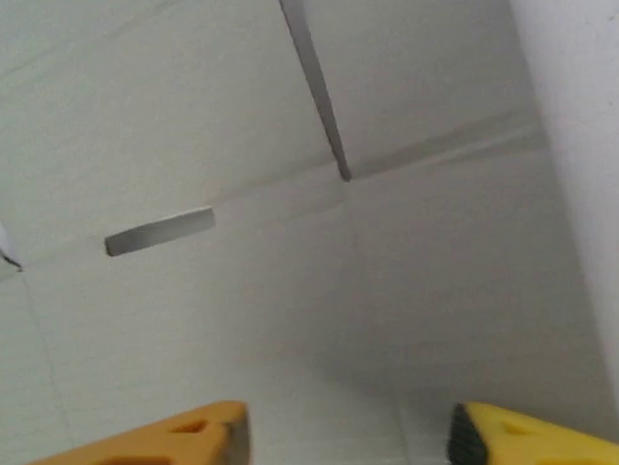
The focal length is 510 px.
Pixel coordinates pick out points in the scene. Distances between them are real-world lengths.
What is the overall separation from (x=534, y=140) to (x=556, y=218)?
1.4 cm

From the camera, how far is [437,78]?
0.090 metres

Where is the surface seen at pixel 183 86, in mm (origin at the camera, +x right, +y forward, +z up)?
(-27, 113, 32)

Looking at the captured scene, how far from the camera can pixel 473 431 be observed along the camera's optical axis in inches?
3.13

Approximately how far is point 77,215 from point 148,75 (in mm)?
45

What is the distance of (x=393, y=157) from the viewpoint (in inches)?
3.72

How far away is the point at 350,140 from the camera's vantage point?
0.098m

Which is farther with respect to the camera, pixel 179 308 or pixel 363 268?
pixel 179 308

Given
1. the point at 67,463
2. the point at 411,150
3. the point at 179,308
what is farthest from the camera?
the point at 179,308

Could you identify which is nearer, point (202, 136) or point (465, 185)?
point (465, 185)

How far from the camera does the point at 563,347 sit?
0.278ft

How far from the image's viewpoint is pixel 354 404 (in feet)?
0.344

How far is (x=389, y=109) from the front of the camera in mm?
94

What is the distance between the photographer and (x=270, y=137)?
0.343 ft

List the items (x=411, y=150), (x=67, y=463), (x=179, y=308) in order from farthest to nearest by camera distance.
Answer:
(x=179, y=308)
(x=411, y=150)
(x=67, y=463)

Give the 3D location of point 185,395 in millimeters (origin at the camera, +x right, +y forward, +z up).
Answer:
(-30, 127, -40)

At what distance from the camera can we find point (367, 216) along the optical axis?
0.320 feet

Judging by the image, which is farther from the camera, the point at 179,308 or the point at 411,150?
the point at 179,308

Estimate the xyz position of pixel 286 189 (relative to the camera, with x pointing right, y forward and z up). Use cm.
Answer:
(-0.4, 10.4, 0.9)

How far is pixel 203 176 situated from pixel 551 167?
7.1 centimetres

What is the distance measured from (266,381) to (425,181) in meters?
0.058

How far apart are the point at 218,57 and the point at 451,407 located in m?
0.085

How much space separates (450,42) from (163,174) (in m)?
0.069
